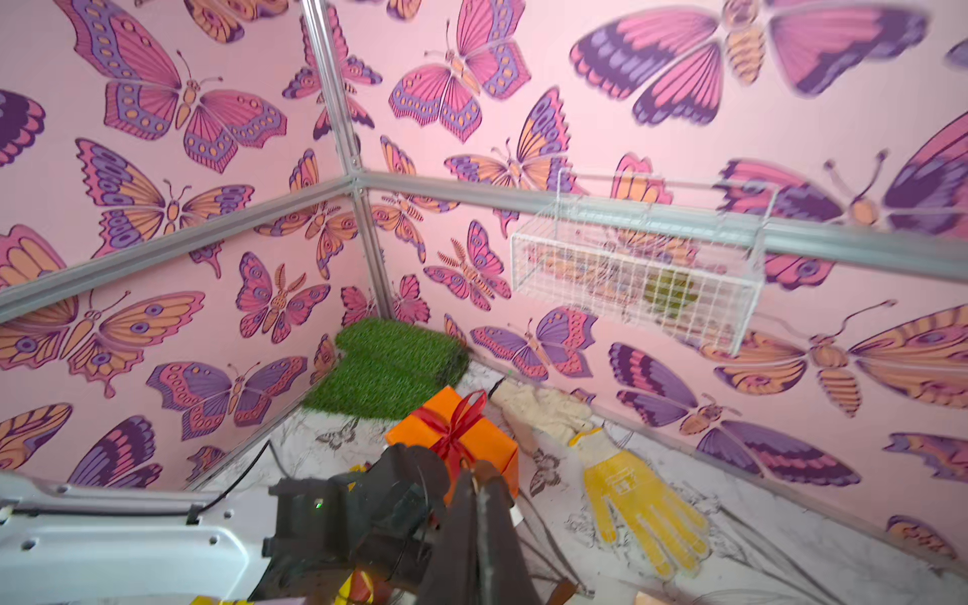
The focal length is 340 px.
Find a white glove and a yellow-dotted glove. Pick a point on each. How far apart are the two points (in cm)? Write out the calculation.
White glove: pixel (549, 410), depth ≈ 69.7 cm
Yellow-dotted glove: pixel (670, 530), depth ≈ 51.0 cm
Gap in the image plane ≈ 17.9 cm
Depth gap = 69.7 - 51.0 = 18.7 cm
Distance = sqrt(gap in the image plane^2 + depth gap^2) = sqrt(17.9^2 + 18.7^2) = 25.9 cm
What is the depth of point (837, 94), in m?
0.358
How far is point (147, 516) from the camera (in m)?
0.246
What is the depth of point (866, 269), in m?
0.402
